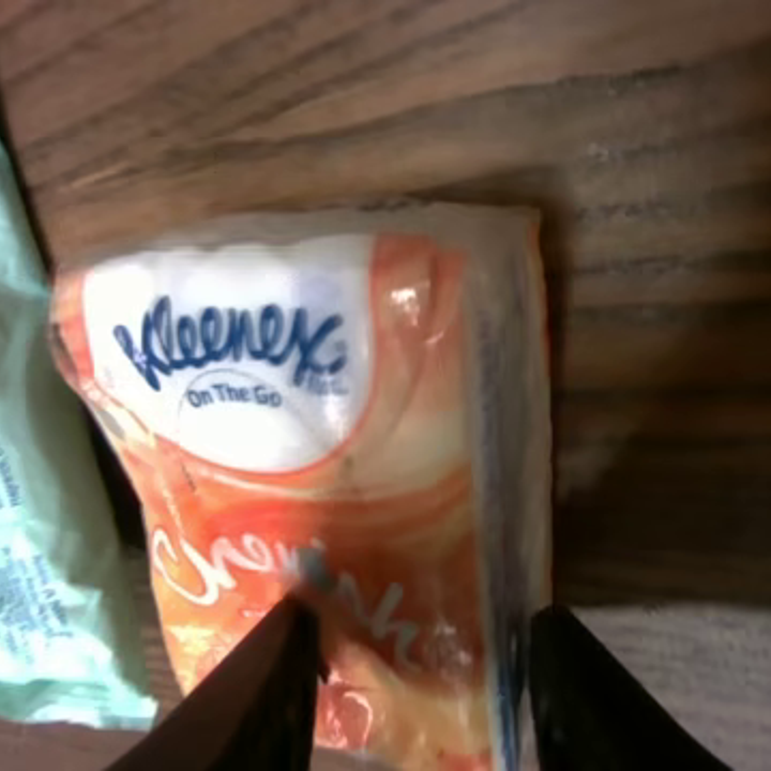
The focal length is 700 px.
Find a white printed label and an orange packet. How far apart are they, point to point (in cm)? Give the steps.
White printed label: pixel (230, 330), depth ~ 7.4 cm
Orange packet: pixel (300, 352), depth ~ 7.2 cm
Offset across the image ~ 0.8 cm
Depth offset = 7.4 - 7.2 = 0.2 cm
Total distance = sqrt(offset across the image**2 + depth offset**2) = sqrt(0.8**2 + 0.2**2) = 0.8 cm
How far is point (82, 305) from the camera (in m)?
0.08
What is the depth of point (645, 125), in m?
0.07
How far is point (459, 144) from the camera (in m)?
0.08
